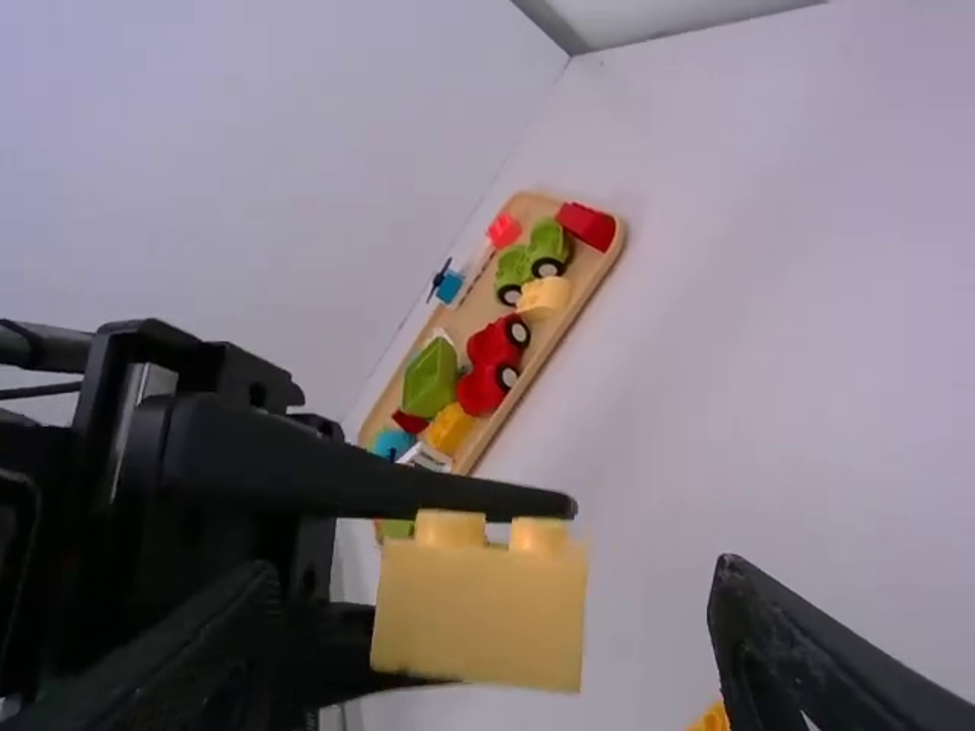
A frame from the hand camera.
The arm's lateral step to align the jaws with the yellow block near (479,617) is 2 mm left.
